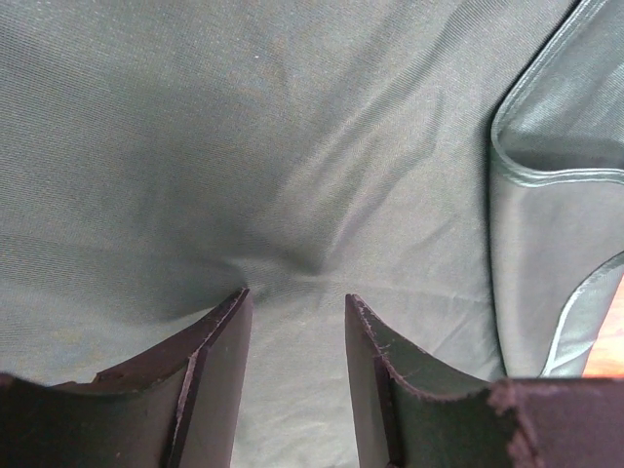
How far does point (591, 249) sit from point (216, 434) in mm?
231

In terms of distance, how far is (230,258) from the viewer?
144 millimetres

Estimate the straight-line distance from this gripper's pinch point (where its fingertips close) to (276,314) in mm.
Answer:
27

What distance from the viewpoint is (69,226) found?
0.115 metres

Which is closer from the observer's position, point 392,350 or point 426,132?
point 392,350

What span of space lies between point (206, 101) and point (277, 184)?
36 millimetres

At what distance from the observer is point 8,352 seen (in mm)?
134

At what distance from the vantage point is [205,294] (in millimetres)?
150

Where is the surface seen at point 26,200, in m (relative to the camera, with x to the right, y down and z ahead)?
(-0.083, -0.010, 0.107)

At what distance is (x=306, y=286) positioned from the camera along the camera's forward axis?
167 mm

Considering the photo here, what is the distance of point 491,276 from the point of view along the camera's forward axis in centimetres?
21.6

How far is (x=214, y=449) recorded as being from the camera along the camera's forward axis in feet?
0.310

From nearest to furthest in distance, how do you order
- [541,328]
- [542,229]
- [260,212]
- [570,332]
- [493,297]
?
[260,212]
[542,229]
[493,297]
[541,328]
[570,332]

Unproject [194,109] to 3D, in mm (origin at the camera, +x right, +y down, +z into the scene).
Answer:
(-35, -36, 108)

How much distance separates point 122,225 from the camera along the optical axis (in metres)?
0.121

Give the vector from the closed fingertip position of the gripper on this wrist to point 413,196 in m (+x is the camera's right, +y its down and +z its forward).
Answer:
(0.048, -0.041, 0.010)

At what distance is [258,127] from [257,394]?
0.147 meters

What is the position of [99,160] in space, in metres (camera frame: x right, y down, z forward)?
(-0.062, -0.022, 0.107)

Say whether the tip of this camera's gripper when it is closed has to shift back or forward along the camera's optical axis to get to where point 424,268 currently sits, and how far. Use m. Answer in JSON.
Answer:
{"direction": "forward", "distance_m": 0.041}

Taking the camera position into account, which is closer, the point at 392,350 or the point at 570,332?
the point at 392,350

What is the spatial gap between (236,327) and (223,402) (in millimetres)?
22

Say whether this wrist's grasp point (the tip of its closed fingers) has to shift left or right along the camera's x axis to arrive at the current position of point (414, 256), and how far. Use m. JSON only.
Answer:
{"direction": "right", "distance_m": 0.054}

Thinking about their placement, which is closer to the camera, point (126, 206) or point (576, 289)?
point (126, 206)

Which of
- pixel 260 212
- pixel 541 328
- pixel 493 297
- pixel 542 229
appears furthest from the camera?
pixel 541 328

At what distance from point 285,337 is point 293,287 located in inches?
1.30

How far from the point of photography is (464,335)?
24.7 centimetres

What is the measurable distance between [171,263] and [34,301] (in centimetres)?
4.5
